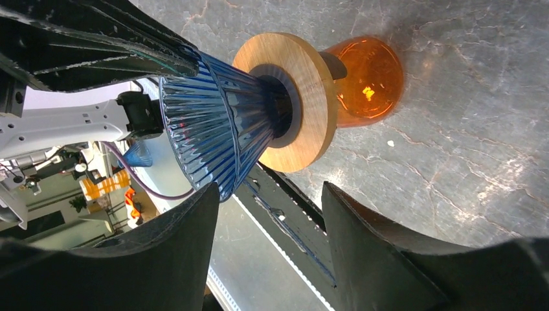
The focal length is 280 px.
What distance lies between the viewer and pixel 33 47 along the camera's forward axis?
130 mm

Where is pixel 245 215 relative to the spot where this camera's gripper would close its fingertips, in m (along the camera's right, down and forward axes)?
(-0.054, 0.101, 0.410)

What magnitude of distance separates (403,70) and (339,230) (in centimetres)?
21.3

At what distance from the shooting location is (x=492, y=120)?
22.5 cm

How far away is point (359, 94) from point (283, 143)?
93 millimetres

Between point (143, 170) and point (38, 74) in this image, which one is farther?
point (143, 170)

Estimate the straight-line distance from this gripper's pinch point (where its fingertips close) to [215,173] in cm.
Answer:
5.2

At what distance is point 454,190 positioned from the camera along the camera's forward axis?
26.3cm

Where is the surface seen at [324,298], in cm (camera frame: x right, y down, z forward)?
(8.4, 23.4, 45.7)

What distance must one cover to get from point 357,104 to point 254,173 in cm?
28.4

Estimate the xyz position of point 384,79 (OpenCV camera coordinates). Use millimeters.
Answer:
(108, -75, 271)

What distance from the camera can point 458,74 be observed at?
0.232m

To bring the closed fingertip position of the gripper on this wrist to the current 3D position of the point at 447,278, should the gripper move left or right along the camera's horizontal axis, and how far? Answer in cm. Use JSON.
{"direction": "right", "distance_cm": 3.2}

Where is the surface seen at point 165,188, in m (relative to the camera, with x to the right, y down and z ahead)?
(-0.342, 0.102, 0.883)

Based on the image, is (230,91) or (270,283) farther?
(270,283)

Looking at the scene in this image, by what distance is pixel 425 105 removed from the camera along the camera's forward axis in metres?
0.259

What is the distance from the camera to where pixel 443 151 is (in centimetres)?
26.0

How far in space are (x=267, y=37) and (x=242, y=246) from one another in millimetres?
517

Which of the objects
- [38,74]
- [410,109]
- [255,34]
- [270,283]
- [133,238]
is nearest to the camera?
[133,238]

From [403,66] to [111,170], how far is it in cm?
154.2

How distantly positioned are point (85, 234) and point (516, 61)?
653.0 cm

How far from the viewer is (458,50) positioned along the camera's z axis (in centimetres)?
22.7

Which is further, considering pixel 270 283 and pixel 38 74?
pixel 270 283

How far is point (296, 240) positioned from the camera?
462mm

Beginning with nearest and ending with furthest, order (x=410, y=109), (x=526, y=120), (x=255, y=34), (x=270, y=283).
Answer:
1. (x=526, y=120)
2. (x=410, y=109)
3. (x=255, y=34)
4. (x=270, y=283)

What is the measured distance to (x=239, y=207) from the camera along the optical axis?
56.7 centimetres

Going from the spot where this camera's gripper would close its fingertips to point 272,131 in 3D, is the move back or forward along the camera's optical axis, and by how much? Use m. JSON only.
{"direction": "forward", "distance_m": 0.034}
